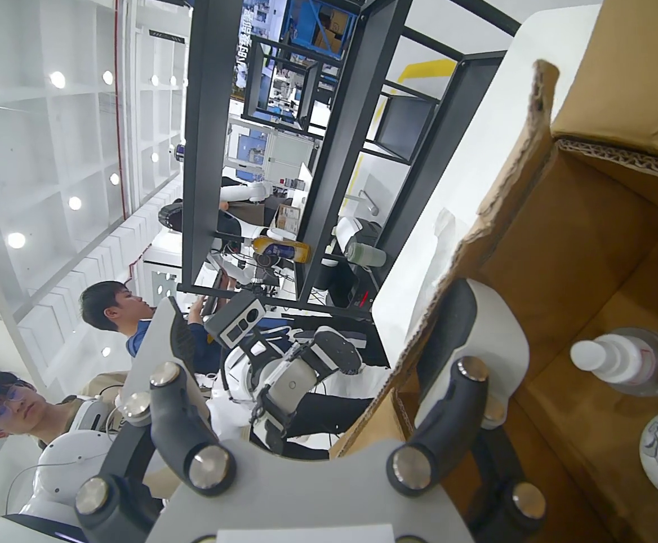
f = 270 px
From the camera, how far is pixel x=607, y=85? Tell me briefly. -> Close to 115 mm.
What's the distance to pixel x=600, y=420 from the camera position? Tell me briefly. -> About 214 mm.
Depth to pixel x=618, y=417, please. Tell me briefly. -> 203 mm from the camera.
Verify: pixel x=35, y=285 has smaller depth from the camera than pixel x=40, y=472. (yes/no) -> no
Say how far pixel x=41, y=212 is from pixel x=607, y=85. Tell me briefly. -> Straight line: 4432 mm.
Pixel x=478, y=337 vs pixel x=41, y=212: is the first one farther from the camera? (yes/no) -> no
